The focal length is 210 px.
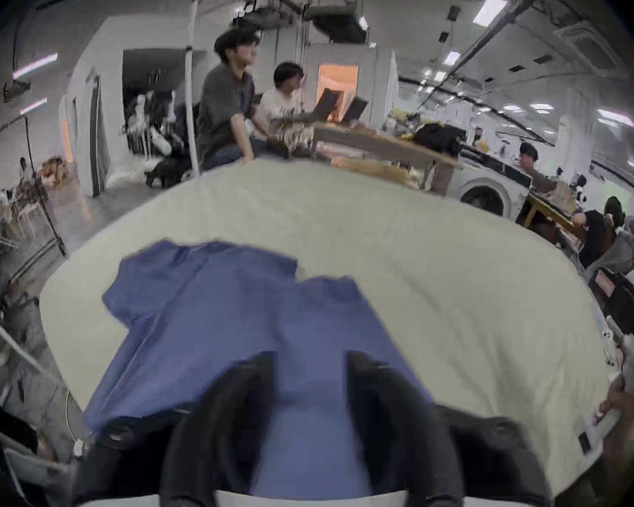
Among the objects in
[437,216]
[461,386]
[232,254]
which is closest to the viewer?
[461,386]

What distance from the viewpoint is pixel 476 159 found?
0.99m

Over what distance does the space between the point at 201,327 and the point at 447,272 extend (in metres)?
0.36

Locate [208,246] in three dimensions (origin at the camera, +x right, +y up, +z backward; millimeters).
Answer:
(-165, 12, -292)

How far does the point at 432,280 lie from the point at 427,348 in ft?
0.38

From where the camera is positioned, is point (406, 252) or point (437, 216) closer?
point (406, 252)

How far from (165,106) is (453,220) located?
2910 millimetres

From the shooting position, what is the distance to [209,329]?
7.51 inches

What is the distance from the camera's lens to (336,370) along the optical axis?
172mm

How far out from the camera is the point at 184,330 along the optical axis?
0.606 feet

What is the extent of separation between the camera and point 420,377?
0.612 feet

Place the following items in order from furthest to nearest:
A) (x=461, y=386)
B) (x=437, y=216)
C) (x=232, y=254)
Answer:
(x=437, y=216), (x=232, y=254), (x=461, y=386)

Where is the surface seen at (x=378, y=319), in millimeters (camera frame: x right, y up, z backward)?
(72, -76, -230)

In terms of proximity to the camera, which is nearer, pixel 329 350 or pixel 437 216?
pixel 329 350

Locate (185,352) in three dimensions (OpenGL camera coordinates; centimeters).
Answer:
(-13.0, -9.7, -16.6)

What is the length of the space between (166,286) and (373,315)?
267 millimetres

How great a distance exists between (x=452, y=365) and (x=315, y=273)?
8.48 inches

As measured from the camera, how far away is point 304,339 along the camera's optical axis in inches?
7.73

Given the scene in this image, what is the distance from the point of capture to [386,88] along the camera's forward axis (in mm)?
4202

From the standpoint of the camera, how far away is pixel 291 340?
19.4 cm

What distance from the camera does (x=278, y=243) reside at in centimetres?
31.7

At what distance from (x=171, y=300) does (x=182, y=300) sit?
0.056 feet

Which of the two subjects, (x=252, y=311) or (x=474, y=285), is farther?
(x=474, y=285)
